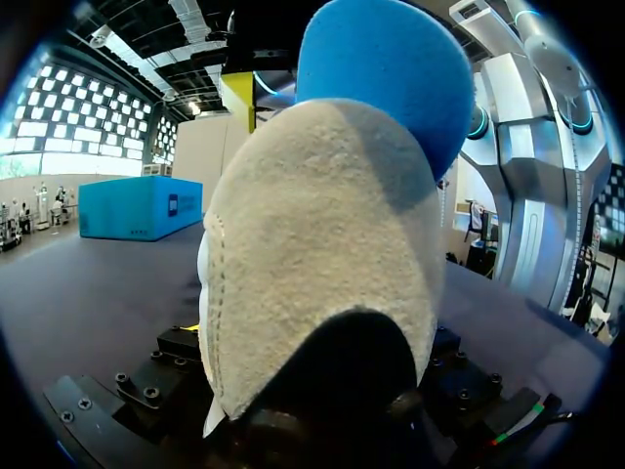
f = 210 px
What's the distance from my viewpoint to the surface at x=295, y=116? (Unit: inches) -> 1.8 inches
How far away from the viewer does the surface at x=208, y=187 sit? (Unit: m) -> 2.254 meters
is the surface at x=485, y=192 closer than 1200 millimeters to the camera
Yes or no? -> no
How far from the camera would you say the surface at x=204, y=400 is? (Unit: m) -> 0.046 meters
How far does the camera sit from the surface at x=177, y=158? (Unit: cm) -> 214.0 centimeters
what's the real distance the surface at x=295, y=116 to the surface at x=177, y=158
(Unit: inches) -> 114.4 inches
